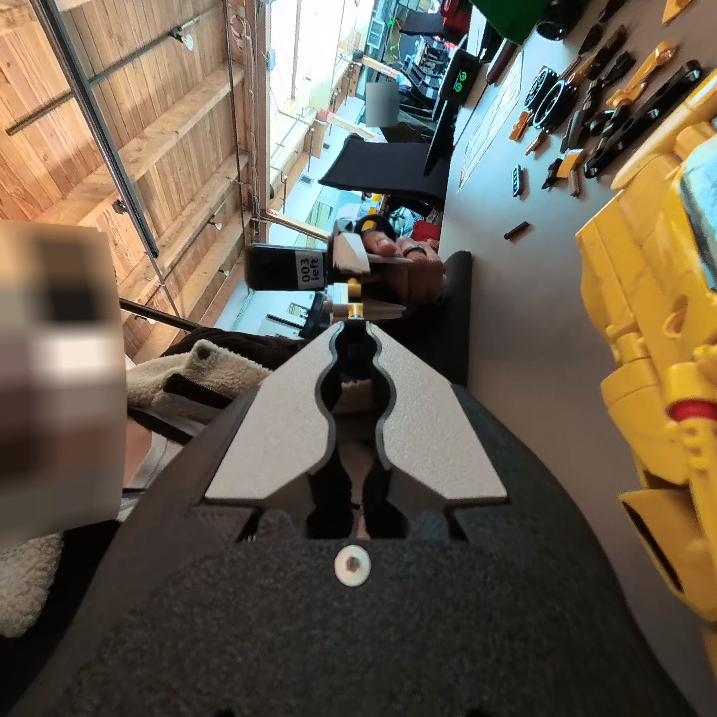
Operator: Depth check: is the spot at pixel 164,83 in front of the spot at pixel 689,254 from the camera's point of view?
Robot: no
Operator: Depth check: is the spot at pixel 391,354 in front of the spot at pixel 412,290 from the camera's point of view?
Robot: yes
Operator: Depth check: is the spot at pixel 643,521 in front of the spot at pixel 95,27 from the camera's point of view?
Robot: yes
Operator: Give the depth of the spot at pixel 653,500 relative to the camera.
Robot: 68 millimeters
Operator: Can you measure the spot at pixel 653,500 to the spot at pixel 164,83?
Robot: 5200 millimeters
